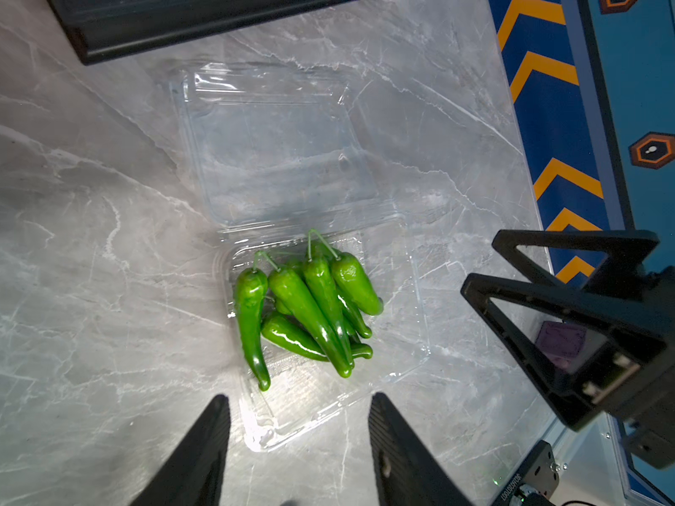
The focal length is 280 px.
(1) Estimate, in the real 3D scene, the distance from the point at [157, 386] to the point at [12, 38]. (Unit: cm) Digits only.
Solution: 23.7
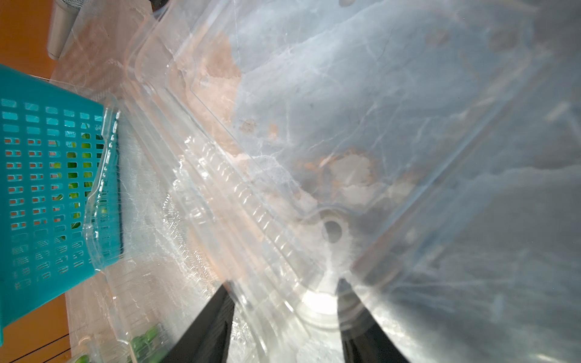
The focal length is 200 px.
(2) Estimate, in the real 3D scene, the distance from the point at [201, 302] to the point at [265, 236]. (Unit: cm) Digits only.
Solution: 10.1
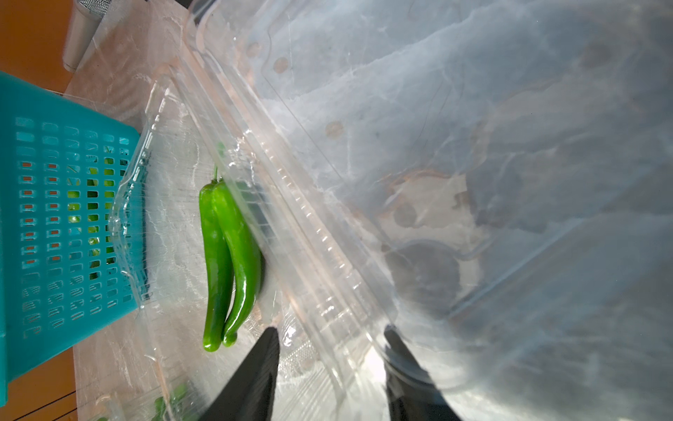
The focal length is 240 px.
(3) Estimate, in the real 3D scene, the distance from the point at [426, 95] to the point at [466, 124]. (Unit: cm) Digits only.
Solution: 2.1
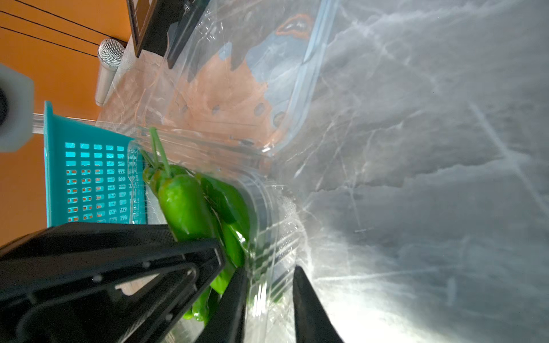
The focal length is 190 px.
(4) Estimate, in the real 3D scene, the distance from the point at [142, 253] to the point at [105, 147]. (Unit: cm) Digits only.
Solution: 26.8
